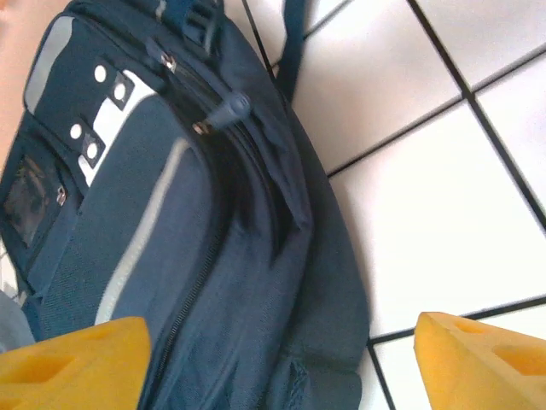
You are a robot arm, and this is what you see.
> Suppose another picture is butted against this photo's left edge. Is the bag at column 167, row 198 nearer that shared border than the opposite edge?
A. yes
B. no
A
> Scanning this image right to left, as in Arabic, would you reach the bag at column 167, row 198 after or before the centre?
A. before
B. after
B
